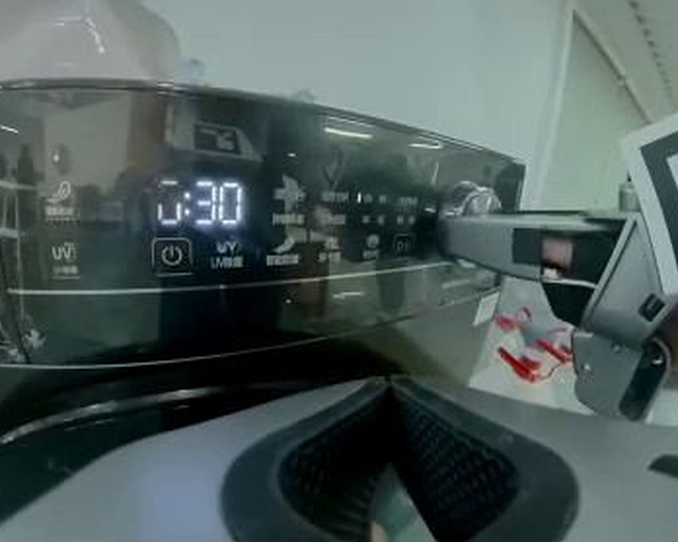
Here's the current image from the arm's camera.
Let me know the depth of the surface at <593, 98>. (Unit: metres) 1.716 m
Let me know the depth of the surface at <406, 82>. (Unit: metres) 0.888 m
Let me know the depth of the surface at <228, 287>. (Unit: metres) 0.147 m
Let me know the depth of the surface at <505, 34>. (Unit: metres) 0.954 m
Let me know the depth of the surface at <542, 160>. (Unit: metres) 1.389 m
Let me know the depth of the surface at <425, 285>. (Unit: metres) 0.218 m
